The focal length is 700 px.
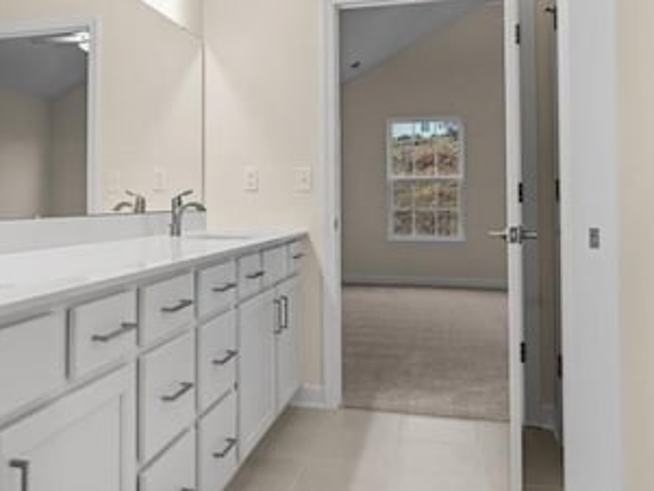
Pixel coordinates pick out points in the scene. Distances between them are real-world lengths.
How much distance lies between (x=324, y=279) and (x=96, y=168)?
1.33 metres

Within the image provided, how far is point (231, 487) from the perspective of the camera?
8.08 ft

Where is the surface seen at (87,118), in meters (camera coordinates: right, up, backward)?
(-0.88, 0.47, -2.47)

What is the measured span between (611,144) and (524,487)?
129 cm

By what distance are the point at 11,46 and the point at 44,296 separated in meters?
1.24

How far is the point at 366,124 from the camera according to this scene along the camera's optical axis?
27.7 ft

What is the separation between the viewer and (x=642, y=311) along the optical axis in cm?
206

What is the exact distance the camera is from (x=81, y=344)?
1276 mm

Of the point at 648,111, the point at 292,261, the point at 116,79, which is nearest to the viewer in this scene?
the point at 648,111

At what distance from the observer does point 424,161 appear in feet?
27.4

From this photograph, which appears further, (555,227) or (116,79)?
(555,227)

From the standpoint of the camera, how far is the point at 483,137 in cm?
813

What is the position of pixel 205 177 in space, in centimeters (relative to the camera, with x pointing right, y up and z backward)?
(-64, 36, -358)

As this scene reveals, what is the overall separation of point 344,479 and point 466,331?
303 cm

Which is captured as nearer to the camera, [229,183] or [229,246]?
[229,246]

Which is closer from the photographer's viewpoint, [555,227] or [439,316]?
[555,227]

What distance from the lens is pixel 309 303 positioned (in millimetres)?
3483

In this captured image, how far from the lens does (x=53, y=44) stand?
222 centimetres

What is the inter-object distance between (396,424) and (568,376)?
124 centimetres

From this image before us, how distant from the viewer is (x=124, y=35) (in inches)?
107

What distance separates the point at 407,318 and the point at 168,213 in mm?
3267

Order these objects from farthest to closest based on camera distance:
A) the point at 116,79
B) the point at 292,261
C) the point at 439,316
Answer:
the point at 439,316, the point at 292,261, the point at 116,79

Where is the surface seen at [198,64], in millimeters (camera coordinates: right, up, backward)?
(-660, 931, -3481)
